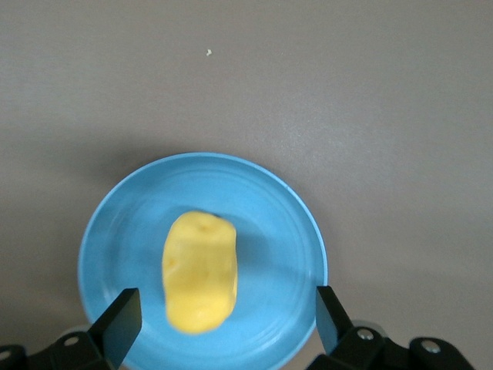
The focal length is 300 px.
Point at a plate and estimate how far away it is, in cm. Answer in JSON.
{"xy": [281, 257], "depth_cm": 24.9}
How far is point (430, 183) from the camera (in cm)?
25.2
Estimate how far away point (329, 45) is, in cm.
24.0
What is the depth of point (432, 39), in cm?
24.0
